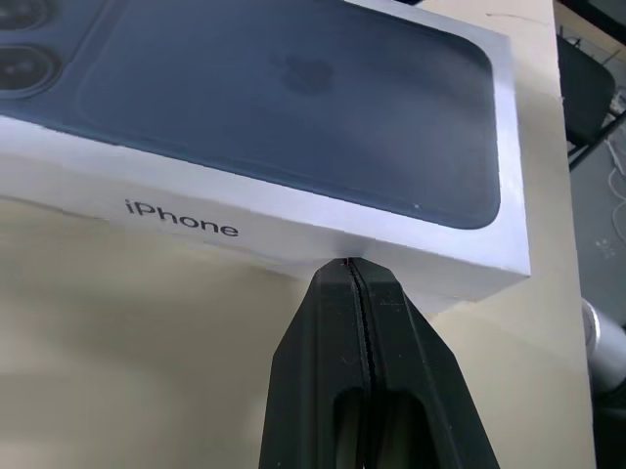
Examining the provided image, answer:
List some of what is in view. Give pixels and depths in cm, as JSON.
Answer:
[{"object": "white box", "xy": [292, 230], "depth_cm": 9.1}]

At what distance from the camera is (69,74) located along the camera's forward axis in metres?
0.095

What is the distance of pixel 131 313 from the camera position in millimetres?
112

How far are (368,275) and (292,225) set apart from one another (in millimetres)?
21

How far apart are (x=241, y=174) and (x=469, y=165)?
63 mm

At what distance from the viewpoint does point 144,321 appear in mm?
112

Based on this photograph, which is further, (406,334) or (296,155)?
(296,155)

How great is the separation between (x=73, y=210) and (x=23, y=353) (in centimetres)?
4.1

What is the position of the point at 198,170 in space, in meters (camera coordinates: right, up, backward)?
(-0.026, 0.015, -0.088)

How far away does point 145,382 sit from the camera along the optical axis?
0.105 metres

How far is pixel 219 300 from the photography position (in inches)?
4.70

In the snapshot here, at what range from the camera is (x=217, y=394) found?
4.26 inches

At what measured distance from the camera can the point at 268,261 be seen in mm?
108

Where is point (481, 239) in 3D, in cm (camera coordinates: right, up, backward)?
(4.2, -0.1, -9.7)

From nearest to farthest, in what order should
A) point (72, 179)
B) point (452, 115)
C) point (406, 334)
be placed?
1. point (406, 334)
2. point (72, 179)
3. point (452, 115)

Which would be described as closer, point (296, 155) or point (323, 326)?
point (323, 326)

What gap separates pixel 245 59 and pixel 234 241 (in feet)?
0.166

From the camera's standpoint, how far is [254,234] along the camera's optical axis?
9.5 cm
